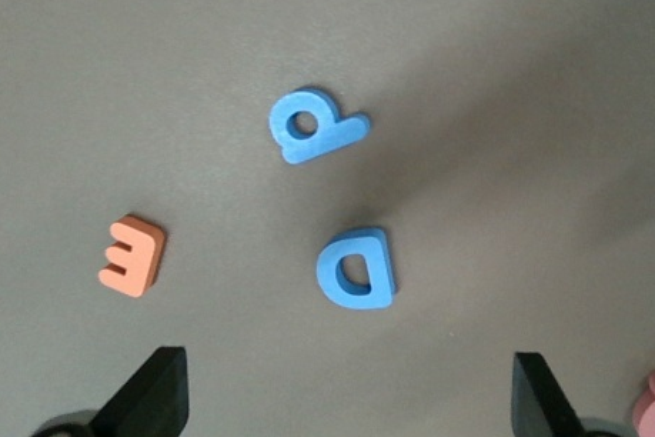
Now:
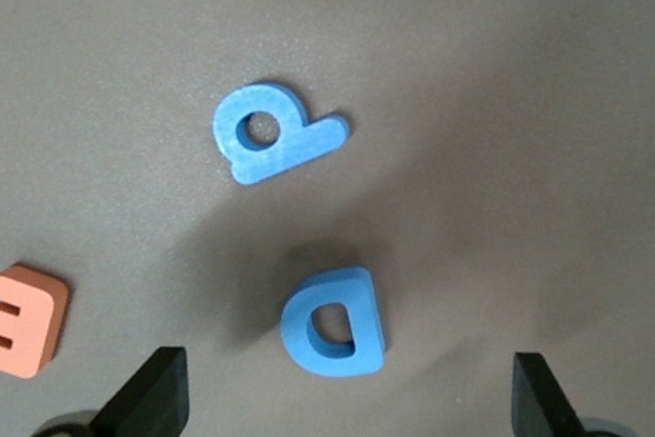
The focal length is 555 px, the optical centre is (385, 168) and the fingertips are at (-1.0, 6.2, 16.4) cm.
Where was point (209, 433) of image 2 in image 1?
[262, 347]
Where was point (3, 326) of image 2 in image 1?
[120, 258]
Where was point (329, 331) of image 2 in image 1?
[352, 275]
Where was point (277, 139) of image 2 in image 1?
[316, 131]
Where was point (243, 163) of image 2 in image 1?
[291, 148]
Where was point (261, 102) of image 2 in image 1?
[305, 104]
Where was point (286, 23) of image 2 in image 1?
[326, 41]
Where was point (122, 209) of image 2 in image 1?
[203, 178]
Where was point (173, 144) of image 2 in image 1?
[241, 132]
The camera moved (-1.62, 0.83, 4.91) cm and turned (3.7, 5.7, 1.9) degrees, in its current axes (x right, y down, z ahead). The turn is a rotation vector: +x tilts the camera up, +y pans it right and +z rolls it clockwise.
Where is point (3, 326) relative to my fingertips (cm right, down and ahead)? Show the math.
Match in image 1: (120, 258)
Lens distortion: small
Corrected for the turn = (120, 258) rotated by (-3.7, -5.7, -1.9) degrees = (48, 312)
Disparity in x = 48 - 3 = 45 px
Pixels from centre = 48 - 385 = -337 px
Depth = (focal length * move right - pixels from centre * move ahead) / disparity = (555 * (-1.62) - (-337) * 4.91) / 45 = (-899.1 - (-1654.67)) / 45 = 755.57 / 45 = 16.8 cm
Right of the camera = (x - centre x) * depth / focal length = (3 - 385) * 16.8 / 555 = -11.6 cm
Down from the camera = (y - centre y) * depth / focal length = (326 - 168) * 16.8 / 555 = 4.8 cm
From the fingertips = (right, down, depth) - fingertips = (-11.6, 4.8, 16.8) - (-1.0, 6.2, 16.4) = (-10.6, -1.4, 0.4) cm
Between the fingers? no
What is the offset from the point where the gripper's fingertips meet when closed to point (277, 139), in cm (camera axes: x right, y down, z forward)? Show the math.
Match in image 1: (316, 131)
Lens distortion: small
Corrected for the turn = (316, 131) rotated by (-3.7, -5.7, -1.9) degrees = (259, 170)
Disparity in y = 170 - 139 = 31 px
Pixels from centre = 170 - 168 = 2 px
Depth = (focal length * move down - pixels from centre * move ahead) / disparity = (555 * 0.83 - 2 * 4.91) / 31 = (460.65 - 9.82) / 31 = 450.83 / 31 = 14.5 cm
Right of the camera = (x - centre x) * depth / focal length = (277 - 385) * 14.5 / 555 = -2.8 cm
Down from the camera = (y - centre y) * depth / focal length = (139 - 168) * 14.5 / 555 = -0.8 cm
From the fingertips = (right, down, depth) - fingertips = (-2.8, -0.8, 14.5) - (-1.0, 6.2, 16.4) = (-1.8, -7.0, -1.9) cm
Between the fingers? no
